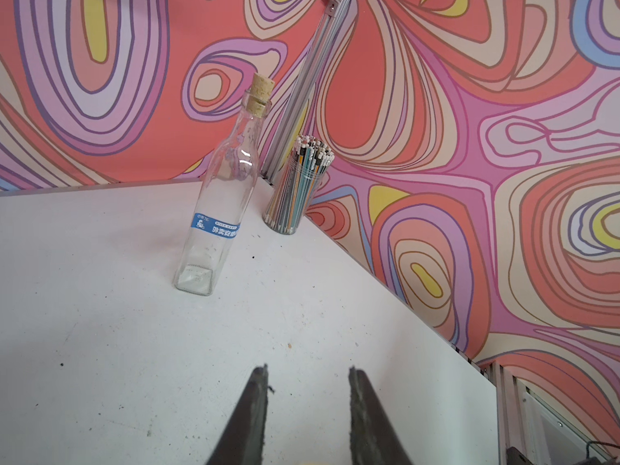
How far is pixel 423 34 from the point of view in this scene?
576 millimetres

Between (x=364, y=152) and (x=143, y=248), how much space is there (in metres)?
0.520

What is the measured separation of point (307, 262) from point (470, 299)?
37.6 centimetres

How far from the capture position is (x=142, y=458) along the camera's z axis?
235 millimetres

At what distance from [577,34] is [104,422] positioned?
806mm

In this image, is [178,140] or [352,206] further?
[352,206]

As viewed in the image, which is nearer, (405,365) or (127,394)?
(127,394)

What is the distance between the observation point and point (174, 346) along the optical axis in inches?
12.47

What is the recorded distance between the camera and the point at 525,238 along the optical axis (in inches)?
21.65

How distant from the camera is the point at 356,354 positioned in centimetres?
44.3

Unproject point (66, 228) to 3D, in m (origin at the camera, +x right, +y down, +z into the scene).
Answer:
(-0.328, -0.005, 0.363)

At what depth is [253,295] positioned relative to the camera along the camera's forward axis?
17.11 inches

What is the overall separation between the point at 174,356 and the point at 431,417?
0.372 meters

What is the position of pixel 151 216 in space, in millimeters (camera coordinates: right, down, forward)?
(-267, -26, 459)

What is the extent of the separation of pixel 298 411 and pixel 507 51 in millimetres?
660

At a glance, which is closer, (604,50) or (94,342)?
(94,342)

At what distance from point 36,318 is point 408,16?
76.8 cm

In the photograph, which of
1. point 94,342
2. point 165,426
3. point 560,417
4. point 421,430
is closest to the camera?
point 165,426

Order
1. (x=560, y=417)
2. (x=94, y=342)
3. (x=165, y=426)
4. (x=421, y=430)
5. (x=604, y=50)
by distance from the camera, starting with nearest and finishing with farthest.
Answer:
(x=165, y=426), (x=94, y=342), (x=421, y=430), (x=604, y=50), (x=560, y=417)

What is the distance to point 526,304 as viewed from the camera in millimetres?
571

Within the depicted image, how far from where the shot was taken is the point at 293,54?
662 mm

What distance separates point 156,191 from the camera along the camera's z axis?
51.0cm

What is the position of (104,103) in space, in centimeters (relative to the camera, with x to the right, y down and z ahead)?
(-32.0, -18.8, 42.1)
